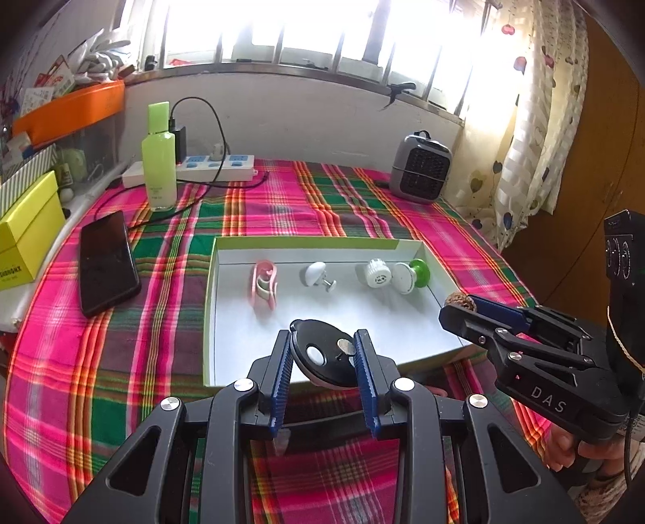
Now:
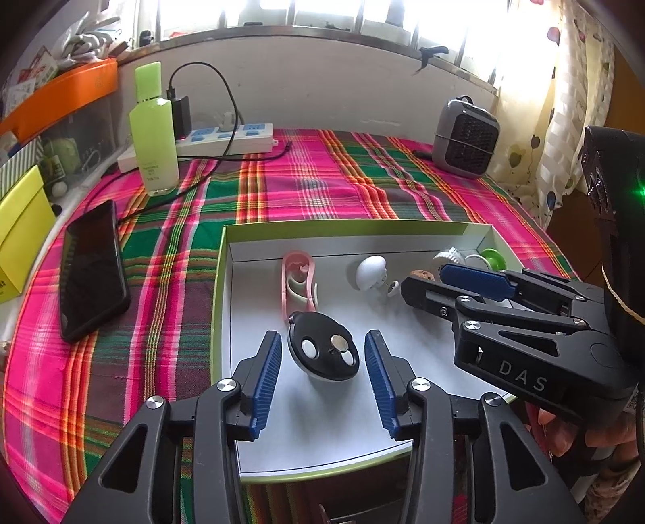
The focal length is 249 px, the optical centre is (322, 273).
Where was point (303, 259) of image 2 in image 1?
[269, 266]
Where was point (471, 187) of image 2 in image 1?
[423, 211]
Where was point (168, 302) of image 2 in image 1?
[170, 289]
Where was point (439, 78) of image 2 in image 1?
[403, 114]
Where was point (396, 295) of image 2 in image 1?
[336, 291]
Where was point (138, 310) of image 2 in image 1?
[147, 294]
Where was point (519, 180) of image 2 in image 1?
[480, 203]
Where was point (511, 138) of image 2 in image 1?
[472, 165]
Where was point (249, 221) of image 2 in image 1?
[231, 235]
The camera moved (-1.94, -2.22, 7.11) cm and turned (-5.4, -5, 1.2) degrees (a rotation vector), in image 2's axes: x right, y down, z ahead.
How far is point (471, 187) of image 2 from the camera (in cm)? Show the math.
In image 1: (423, 211)
Lens distortion: too large to triangulate
Depth ≈ 35.0 cm
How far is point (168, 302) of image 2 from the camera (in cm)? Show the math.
In image 1: (170, 289)
Lens distortion: too large to triangulate
Depth ≈ 15.1 cm
